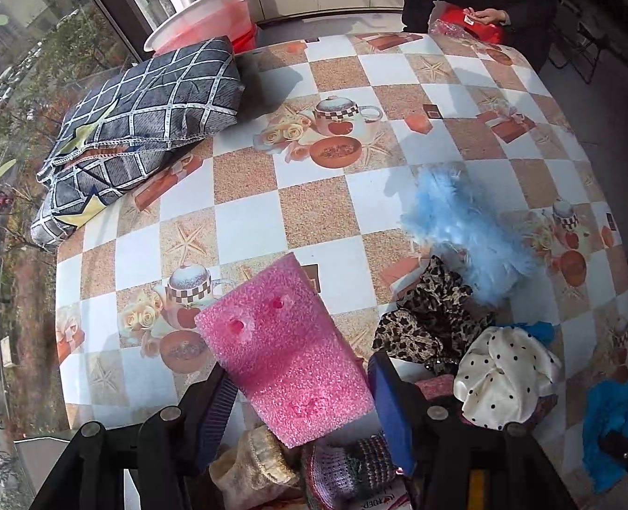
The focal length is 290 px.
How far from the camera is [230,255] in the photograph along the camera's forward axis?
256mm

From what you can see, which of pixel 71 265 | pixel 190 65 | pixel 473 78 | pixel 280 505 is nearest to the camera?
pixel 280 505

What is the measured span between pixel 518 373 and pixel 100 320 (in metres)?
0.373

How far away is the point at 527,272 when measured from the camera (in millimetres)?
189

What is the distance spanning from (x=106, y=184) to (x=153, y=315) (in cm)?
15.6

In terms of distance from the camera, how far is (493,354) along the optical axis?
13.3 cm

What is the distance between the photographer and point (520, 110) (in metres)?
0.283

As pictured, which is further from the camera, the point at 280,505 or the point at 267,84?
the point at 267,84

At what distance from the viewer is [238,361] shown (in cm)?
9.5

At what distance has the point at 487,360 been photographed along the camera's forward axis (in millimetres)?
138

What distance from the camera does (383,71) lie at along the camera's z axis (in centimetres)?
30.8

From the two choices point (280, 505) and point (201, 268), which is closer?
point (280, 505)

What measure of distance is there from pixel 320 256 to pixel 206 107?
178 millimetres

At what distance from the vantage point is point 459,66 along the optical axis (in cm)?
30.5

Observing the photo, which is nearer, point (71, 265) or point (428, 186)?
point (428, 186)

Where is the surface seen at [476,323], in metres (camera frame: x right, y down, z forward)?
(0.128, 0.050, 0.193)

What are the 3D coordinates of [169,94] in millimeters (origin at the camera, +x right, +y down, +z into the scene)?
(-137, -162, 223)

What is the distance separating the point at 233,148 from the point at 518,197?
31.6 centimetres

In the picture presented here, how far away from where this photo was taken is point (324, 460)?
16.0 centimetres

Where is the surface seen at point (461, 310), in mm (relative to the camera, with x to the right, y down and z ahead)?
(120, 42, 206)

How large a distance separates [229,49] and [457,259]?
0.354 m

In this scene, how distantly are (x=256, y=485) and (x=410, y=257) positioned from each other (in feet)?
0.742

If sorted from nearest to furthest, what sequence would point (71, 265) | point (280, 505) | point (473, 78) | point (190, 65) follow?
1. point (280, 505)
2. point (190, 65)
3. point (71, 265)
4. point (473, 78)
